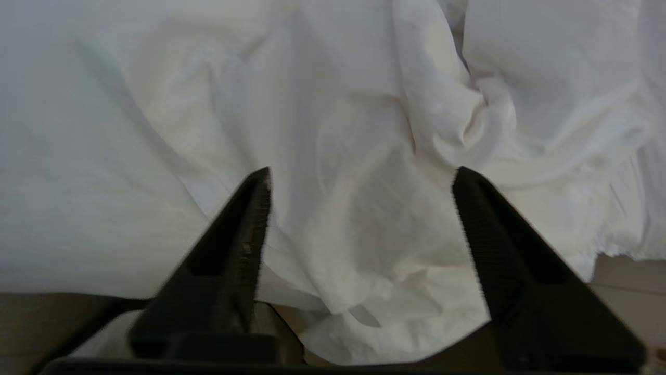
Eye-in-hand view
camera proximity the spot at pixel column 182, row 248 vs the spot at pixel column 1, row 242 - The spot at pixel column 1, row 242
the spot at pixel column 35, row 285 compared to the spot at pixel column 28, row 42, nearer - The spot at pixel column 28, row 42
the spot at pixel column 22, row 48 z distance from camera - 18.1cm
direct distance the spot at pixel column 44, row 93–the spot at pixel column 35, row 285 - 12.0cm
distant one of the spot at pixel column 220, row 140, the spot at pixel column 44, row 93 - The spot at pixel column 220, row 140
